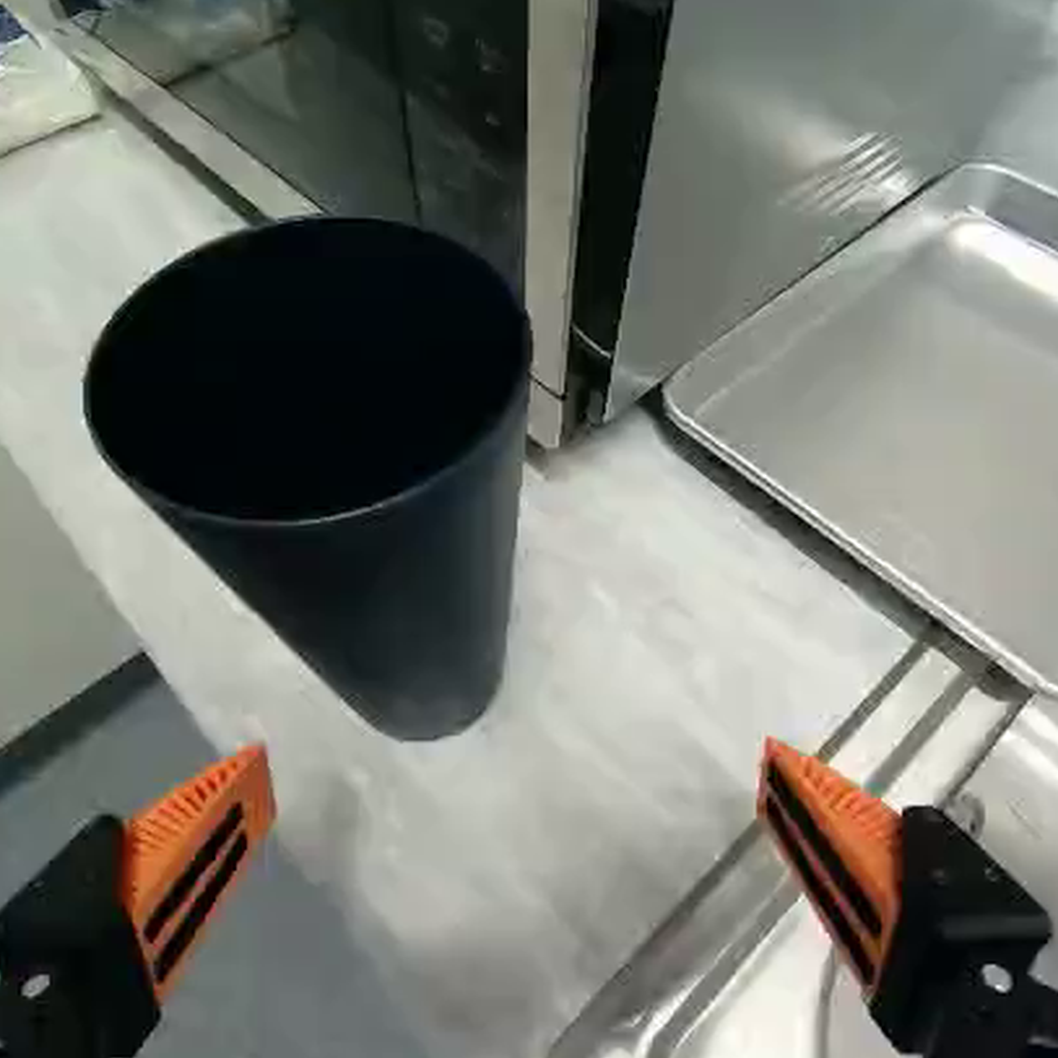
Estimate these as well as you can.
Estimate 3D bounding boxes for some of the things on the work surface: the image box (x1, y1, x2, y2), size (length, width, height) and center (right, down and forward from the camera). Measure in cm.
1. black cup: [86, 218, 530, 741]; [9.0, 8.8, 16.9]; [-4.2, 0.8, 20.4] cm

